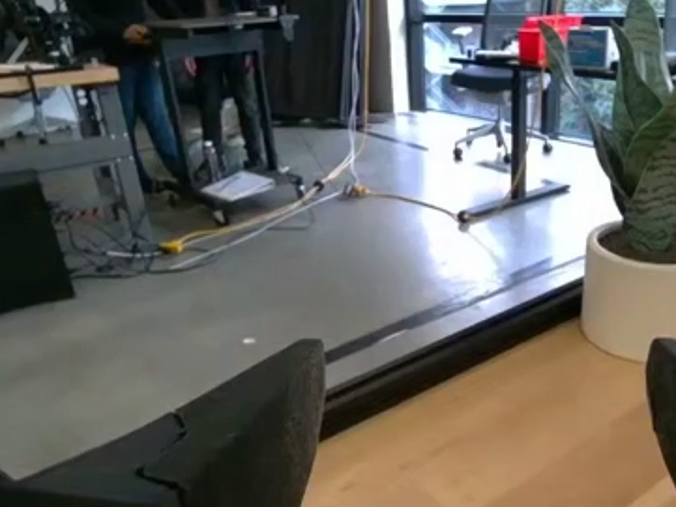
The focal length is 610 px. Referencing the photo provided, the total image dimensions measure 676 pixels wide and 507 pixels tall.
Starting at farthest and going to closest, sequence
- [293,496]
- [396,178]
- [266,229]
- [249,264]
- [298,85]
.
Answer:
[298,85] → [396,178] → [266,229] → [249,264] → [293,496]

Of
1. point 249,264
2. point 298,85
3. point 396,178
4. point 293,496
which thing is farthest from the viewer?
point 298,85

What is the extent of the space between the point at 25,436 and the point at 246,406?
191.1cm

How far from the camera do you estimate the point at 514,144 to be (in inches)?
120.71

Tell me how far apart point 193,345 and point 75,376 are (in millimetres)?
355

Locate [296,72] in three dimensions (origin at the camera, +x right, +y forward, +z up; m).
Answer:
(-0.286, 4.601, 1.341)

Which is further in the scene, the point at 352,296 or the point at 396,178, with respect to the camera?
the point at 396,178

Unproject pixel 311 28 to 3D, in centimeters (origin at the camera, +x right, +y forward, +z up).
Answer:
(-16.8, 434.4, 157.2)

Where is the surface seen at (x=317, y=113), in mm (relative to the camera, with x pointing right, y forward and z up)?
(-139, 4723, 1070)

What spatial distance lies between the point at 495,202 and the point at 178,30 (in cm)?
178.0

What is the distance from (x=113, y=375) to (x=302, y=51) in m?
3.106

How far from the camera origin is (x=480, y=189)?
336.2 centimetres

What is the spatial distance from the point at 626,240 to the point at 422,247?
233.3 cm

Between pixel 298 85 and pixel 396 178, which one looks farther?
pixel 298 85

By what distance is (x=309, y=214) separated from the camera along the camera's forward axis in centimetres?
327.8

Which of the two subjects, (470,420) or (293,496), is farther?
(470,420)

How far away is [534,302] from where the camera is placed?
1.482 ft

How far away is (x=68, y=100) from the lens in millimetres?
2978

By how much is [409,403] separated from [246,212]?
304.5 cm

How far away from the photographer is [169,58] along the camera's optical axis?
10.354 ft

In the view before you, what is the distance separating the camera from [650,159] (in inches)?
14.51

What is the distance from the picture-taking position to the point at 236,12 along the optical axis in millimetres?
3264

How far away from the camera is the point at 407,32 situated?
4962 mm
